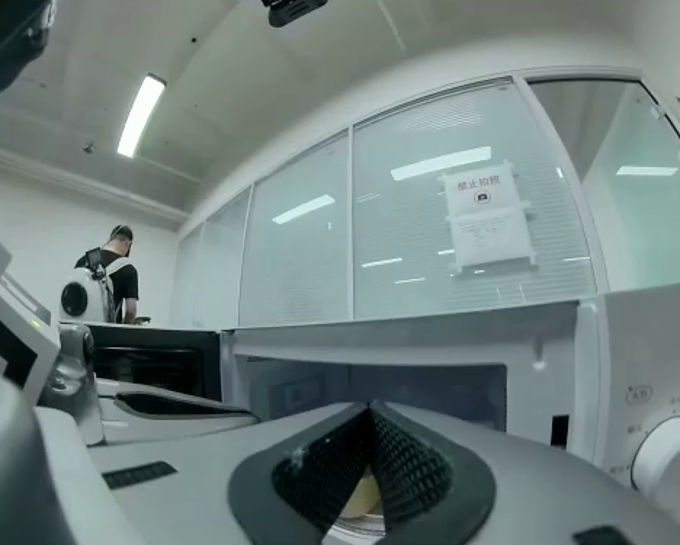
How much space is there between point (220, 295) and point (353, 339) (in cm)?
211.4

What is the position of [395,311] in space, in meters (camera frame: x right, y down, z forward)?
(0.254, 0.179, 0.970)

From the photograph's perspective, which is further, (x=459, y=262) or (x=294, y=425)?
(x=459, y=262)

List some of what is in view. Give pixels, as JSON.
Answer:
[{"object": "control knob", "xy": [670, 461]}, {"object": "person", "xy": [112, 278]}]

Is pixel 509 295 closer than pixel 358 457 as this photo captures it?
No

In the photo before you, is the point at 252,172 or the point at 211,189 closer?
the point at 252,172

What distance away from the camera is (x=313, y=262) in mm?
1327

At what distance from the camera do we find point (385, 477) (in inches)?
2.79

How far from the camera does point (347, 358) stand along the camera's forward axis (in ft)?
0.495

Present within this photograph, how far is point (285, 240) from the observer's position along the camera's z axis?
152.7cm

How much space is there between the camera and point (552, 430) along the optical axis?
6.7 centimetres

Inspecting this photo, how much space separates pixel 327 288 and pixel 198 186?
10.115 ft

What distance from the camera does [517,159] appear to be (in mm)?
760

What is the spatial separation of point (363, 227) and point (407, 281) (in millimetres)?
390

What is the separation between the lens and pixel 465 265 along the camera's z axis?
0.824m

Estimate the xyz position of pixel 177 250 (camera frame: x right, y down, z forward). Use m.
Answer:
(-2.477, -0.368, 3.057)

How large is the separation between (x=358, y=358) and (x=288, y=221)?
1.520 metres

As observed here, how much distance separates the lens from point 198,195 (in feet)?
9.579
